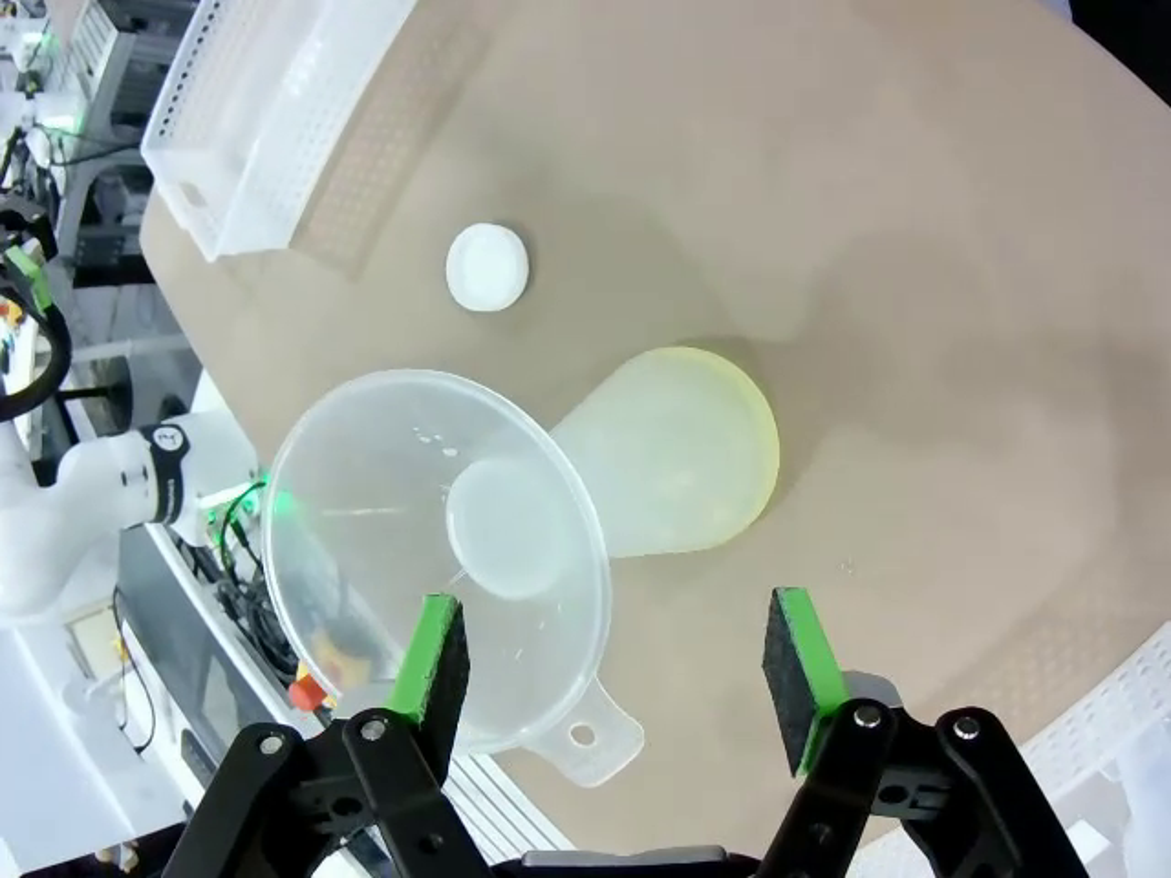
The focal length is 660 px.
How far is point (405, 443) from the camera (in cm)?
18.3
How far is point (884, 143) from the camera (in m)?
0.271
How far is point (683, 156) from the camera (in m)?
0.321
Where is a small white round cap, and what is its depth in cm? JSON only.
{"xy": [485, 256], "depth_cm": 38.2}
